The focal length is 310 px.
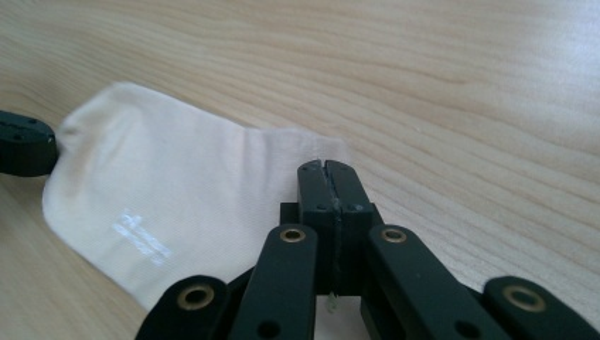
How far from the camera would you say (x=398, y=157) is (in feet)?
0.43

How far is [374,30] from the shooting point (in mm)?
174

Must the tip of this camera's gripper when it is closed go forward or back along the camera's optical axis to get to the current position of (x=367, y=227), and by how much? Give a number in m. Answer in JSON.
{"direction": "back", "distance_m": 0.036}

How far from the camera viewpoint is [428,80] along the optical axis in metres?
0.15

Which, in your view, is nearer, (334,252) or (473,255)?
(334,252)

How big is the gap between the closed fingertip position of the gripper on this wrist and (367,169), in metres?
0.03

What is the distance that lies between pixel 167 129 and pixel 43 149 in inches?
2.34

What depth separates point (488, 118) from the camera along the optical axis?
0.13 meters

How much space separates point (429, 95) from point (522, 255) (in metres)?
0.08

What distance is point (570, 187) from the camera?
0.11 meters

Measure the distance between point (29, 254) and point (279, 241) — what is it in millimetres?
150

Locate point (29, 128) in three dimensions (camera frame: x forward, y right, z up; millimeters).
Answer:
(150, -133, 20)

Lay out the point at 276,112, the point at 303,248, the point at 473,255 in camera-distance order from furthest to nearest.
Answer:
the point at 276,112 > the point at 473,255 > the point at 303,248

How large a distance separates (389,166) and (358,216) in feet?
0.20

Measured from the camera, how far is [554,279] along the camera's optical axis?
9.8 cm

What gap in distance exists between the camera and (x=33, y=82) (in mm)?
225

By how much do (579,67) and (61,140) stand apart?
268mm

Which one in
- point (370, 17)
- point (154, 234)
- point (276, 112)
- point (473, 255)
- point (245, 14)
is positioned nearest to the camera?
point (473, 255)

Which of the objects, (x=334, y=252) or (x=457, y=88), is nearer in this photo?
(x=334, y=252)

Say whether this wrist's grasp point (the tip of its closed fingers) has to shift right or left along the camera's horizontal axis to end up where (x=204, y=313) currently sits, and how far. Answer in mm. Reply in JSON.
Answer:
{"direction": "left", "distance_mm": 25}

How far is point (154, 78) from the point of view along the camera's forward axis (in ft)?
0.64

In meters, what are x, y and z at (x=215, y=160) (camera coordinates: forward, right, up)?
(0.152, -0.041, 0.004)

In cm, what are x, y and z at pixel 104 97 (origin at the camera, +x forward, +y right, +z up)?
(19.6, -12.5, 4.7)

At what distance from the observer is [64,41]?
0.24 metres

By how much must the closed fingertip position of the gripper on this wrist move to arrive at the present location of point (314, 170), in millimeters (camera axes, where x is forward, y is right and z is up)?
(-15, -4, 6)

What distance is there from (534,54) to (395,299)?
0.15 metres
